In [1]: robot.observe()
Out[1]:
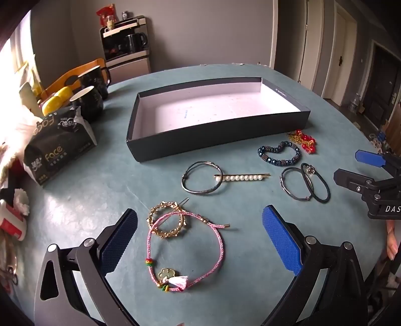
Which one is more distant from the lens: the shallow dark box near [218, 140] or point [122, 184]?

shallow dark box near [218, 140]

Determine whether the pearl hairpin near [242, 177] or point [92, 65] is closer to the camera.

pearl hairpin near [242, 177]

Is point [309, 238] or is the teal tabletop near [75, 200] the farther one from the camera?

teal tabletop near [75, 200]

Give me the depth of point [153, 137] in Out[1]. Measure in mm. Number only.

177

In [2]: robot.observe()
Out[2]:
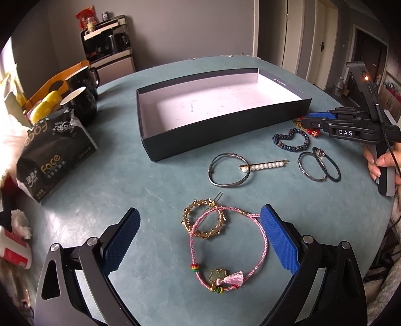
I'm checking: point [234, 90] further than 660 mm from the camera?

nope

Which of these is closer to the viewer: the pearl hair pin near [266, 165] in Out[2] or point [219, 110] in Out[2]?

pearl hair pin near [266, 165] in Out[2]

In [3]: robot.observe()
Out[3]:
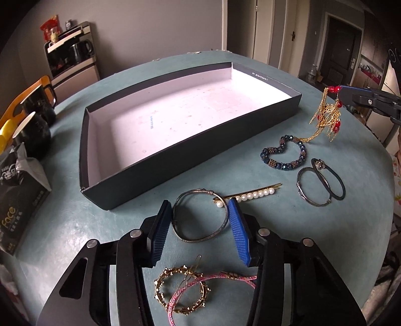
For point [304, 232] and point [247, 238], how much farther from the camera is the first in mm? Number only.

32

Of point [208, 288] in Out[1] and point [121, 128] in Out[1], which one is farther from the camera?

point [121, 128] in Out[1]

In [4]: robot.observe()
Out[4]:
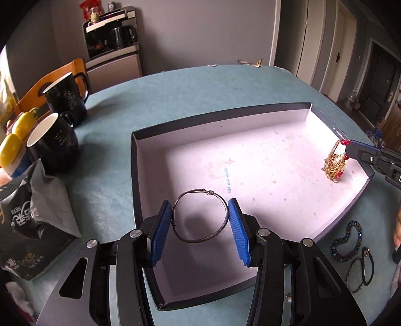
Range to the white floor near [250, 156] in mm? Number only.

184

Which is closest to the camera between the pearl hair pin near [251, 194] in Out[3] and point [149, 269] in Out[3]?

point [149, 269] in Out[3]

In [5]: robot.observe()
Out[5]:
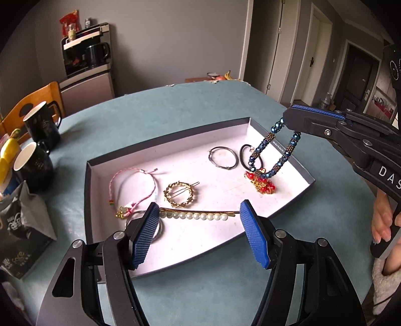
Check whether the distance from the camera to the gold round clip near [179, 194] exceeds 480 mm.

nope

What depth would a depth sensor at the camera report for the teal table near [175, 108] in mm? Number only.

369

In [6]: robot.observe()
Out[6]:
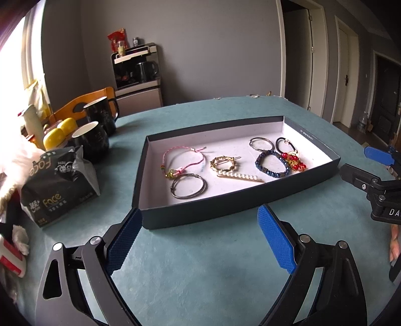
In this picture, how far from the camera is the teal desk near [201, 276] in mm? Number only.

119

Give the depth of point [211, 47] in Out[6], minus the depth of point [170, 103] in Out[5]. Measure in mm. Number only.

714

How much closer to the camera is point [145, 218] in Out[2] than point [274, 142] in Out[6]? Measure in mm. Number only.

140

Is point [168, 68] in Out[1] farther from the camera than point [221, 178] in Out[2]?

yep

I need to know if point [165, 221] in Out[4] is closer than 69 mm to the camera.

nope

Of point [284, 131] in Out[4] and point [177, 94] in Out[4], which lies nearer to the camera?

point [284, 131] in Out[4]

